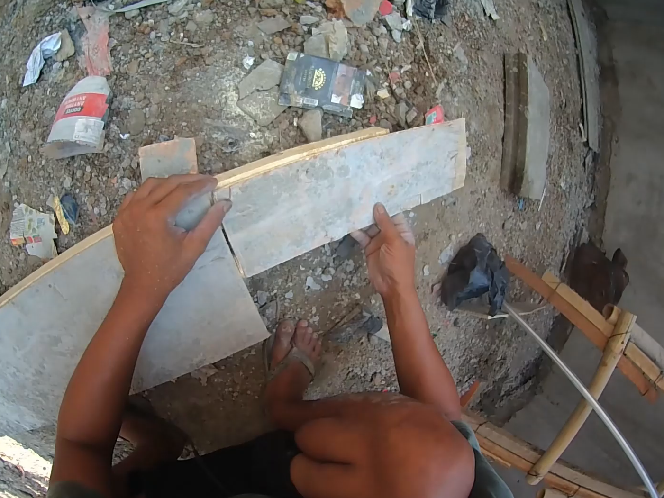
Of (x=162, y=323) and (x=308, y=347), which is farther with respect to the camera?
(x=308, y=347)

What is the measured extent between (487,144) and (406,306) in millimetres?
511

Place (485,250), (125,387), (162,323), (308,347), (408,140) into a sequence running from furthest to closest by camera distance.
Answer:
(485,250)
(308,347)
(408,140)
(162,323)
(125,387)

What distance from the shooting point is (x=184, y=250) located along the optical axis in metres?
0.266

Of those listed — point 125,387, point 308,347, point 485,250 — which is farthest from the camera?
point 485,250

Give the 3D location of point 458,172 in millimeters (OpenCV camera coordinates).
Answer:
(219, -133, 459)

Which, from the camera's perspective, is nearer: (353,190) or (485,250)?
(353,190)

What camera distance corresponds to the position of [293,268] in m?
0.483

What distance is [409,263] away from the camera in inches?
16.01

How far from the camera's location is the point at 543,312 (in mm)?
1188

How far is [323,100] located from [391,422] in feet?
1.335

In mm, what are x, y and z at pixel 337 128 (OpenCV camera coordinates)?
(9, -185, 422)

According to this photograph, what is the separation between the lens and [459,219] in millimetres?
631

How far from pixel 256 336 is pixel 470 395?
3.238ft

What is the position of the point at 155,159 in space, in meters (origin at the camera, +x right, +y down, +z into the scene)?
(-0.212, -0.110, 0.295)

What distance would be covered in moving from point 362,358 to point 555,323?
1.572 metres

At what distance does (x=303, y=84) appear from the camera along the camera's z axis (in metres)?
0.361

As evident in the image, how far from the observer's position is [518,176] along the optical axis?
0.656m

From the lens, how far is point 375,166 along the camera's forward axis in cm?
38.3

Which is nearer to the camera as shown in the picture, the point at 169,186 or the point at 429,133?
the point at 169,186

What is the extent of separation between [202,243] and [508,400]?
1.870 metres

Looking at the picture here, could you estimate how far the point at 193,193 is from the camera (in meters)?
0.264

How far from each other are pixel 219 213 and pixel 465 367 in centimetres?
95.4
